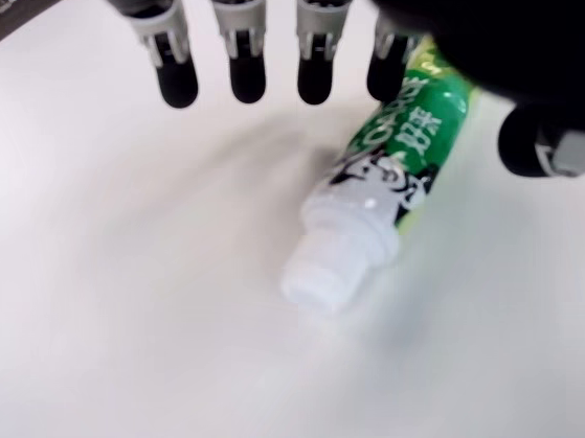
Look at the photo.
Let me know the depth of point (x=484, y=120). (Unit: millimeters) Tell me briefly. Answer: The distance from the camera to point (x=484, y=120) is 203mm.
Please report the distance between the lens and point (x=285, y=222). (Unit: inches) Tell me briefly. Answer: From the viewpoint of this photo, point (x=285, y=222) is 7in away.
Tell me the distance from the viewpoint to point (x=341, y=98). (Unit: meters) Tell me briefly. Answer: The range from the camera to point (x=341, y=98) is 0.22m.
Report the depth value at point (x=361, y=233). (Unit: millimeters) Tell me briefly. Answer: The estimated depth of point (x=361, y=233) from the camera is 123mm.
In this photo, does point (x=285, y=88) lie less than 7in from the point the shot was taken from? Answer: no
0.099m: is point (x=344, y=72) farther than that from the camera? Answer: yes
